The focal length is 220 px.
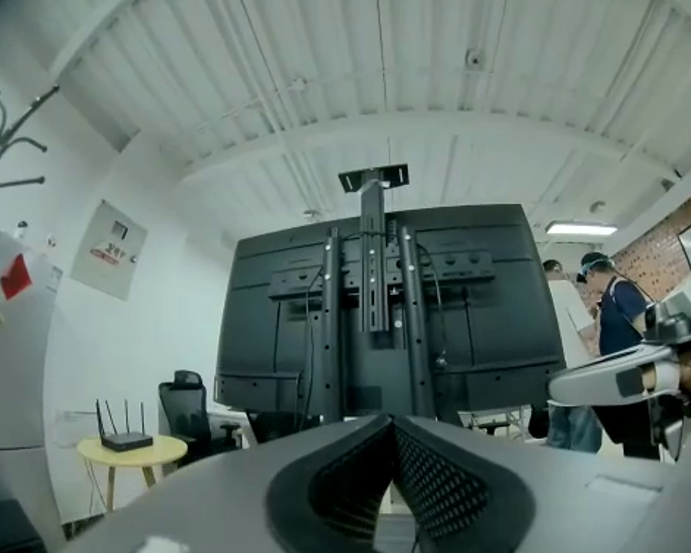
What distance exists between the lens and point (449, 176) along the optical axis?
201.5 centimetres

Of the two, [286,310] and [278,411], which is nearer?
[278,411]

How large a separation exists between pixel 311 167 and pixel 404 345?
1.989m

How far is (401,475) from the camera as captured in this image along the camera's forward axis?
7.8 cm

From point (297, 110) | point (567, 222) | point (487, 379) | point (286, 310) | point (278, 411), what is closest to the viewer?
point (487, 379)

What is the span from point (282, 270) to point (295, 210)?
2.070m

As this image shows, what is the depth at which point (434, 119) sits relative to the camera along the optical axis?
1.407 metres

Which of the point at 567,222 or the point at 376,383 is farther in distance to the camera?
the point at 567,222

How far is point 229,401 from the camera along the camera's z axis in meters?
0.643

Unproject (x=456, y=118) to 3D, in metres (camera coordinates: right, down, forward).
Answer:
(0.773, -1.227, 1.378)

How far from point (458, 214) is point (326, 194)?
187.7 cm

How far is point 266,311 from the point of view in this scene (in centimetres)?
76.0

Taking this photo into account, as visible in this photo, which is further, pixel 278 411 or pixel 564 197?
pixel 564 197

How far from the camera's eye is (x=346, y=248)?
2.449 feet

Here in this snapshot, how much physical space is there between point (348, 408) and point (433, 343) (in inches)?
11.32

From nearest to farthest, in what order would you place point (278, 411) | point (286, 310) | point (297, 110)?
point (278, 411) < point (286, 310) < point (297, 110)

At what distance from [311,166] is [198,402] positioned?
2407 millimetres

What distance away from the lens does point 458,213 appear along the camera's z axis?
2.361 feet

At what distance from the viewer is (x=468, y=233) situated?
66.1cm

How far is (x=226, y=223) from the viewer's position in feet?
8.961

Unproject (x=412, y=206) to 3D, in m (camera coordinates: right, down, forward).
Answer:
(0.752, -0.829, 2.449)

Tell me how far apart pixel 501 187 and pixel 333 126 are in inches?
71.01

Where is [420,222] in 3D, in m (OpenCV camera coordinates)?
(0.255, -0.195, 0.741)
